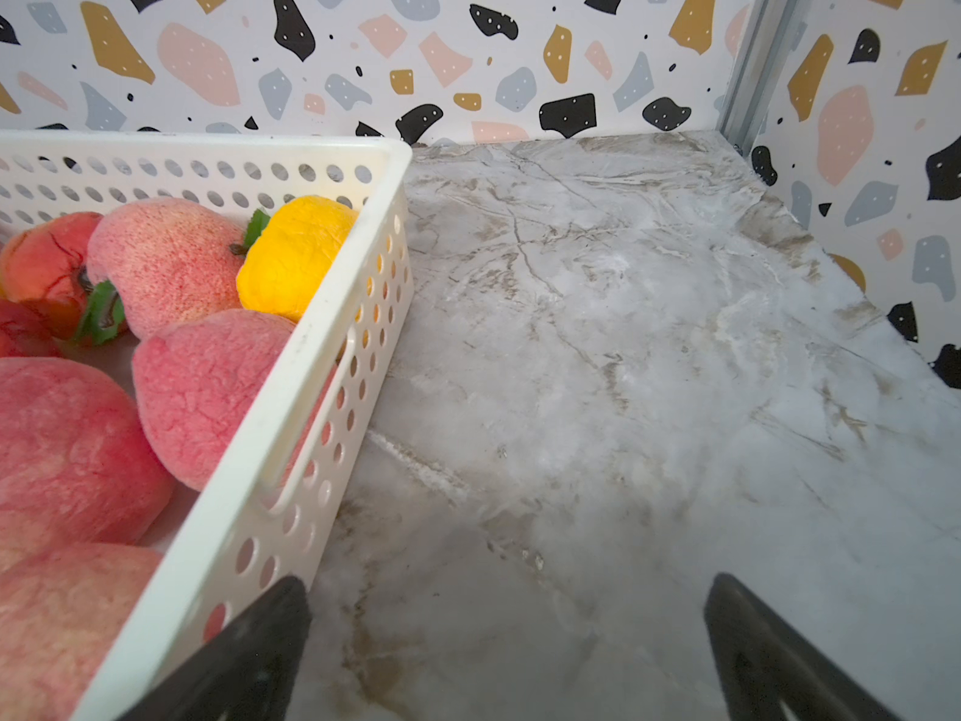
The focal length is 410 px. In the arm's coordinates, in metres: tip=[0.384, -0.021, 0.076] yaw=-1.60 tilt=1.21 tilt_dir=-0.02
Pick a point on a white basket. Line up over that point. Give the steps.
White basket: at (254, 534)
Spot straight below the gripper: (514, 652)
Gap right in the picture ≈ -0.064 m
Gap up in the picture ≈ 0.012 m
Picture right, in the arm's axes = (cos(yaw), sin(yaw)) = (cos(-1.60), sin(-1.60)) = (-0.029, -1.000)
Picture up, in the arm's axes = (-sin(yaw), cos(yaw)) = (1.000, -0.029)
Move = gap right × picture right + gap up × picture up = -0.064 × (-0.029, -1.000) + 0.012 × (1.000, -0.029) = (0.014, 0.064) m
New position = tip + move = (0.384, -0.021) + (0.014, 0.064) = (0.398, 0.043) m
Distance to move = √(0.014² + 0.064²) = 0.066 m
Lined up already (within 0.02 m)? 0.066 ≥ 0.02, so no
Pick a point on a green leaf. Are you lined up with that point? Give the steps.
Green leaf: at (103, 316)
Spot straight below the gripper: (514, 652)
Gap right in the picture ≈ -0.190 m
Gap up in the picture ≈ 0.116 m
Picture right, in the arm's axes = (cos(yaw), sin(yaw)) = (cos(-1.60), sin(-1.60)) = (-0.029, -1.000)
Picture up, in the arm's axes = (-sin(yaw), cos(yaw)) = (1.000, -0.029)
Move = gap right × picture right + gap up × picture up = -0.190 × (-0.029, -1.000) + 0.116 × (1.000, -0.029) = (0.122, 0.187) m
New position = tip + move = (0.384, -0.021) + (0.122, 0.187) = (0.506, 0.166) m
Distance to move = √(0.122² + 0.187²) = 0.223 m
Lined up (within 0.02 m)? 0.223 ≥ 0.02, so no
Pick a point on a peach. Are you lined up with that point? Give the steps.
Peach: at (160, 242)
Spot straight below the gripper: (514, 652)
Gap right in the picture ≈ -0.155 m
Gap up in the picture ≈ 0.132 m
Picture right, in the arm's axes = (cos(yaw), sin(yaw)) = (cos(-1.60), sin(-1.60)) = (-0.029, -1.000)
Picture up, in the arm's axes = (-sin(yaw), cos(yaw)) = (1.000, -0.029)
Move = gap right × picture right + gap up × picture up = -0.155 × (-0.029, -1.000) + 0.132 × (1.000, -0.029) = (0.136, 0.151) m
New position = tip + move = (0.384, -0.021) + (0.136, 0.151) = (0.520, 0.130) m
Distance to move = √(0.136² + 0.151²) = 0.203 m
Lined up (within 0.02 m)? 0.203 ≥ 0.02, so no
